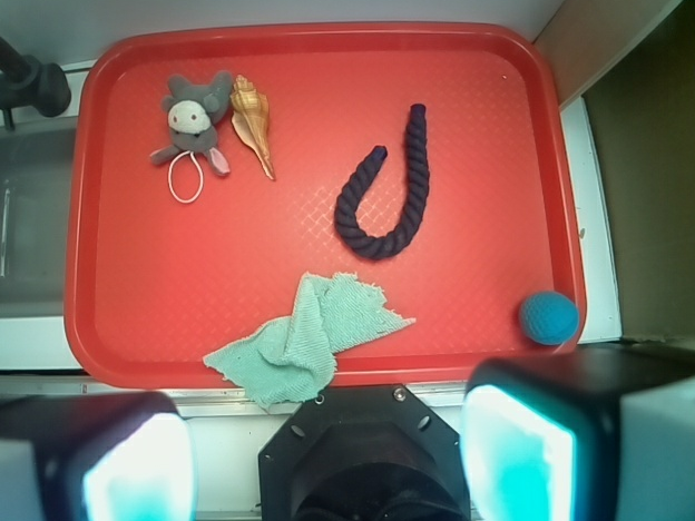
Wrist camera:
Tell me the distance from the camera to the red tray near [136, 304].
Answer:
about 0.281 metres
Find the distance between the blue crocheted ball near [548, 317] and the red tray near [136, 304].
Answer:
about 0.318 metres
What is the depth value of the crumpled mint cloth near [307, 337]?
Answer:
about 0.268 metres
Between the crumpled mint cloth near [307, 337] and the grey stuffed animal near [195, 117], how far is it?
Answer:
about 0.186 metres
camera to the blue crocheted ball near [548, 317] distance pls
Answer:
about 0.274 metres
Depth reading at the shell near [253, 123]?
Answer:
about 0.281 metres
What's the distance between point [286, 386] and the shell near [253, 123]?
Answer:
about 0.203 metres
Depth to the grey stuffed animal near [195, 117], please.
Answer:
about 0.269 metres
